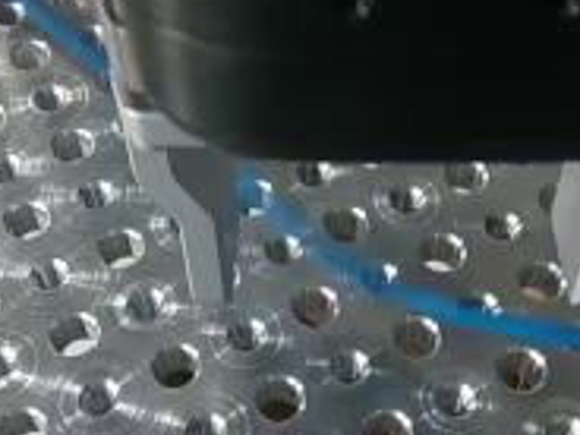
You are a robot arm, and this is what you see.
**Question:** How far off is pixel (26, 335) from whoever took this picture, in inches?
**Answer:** Depth: 7.1 inches.

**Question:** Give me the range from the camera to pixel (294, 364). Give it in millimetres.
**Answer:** The camera is 176 millimetres from pixel (294, 364).

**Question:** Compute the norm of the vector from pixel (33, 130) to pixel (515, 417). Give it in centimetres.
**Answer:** Looks like 11.6 centimetres.

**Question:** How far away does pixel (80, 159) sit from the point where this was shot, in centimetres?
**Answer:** Roughly 20.3 centimetres.

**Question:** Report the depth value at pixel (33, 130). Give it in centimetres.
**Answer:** That's 20.7 centimetres.

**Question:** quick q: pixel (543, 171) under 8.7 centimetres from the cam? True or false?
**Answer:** false

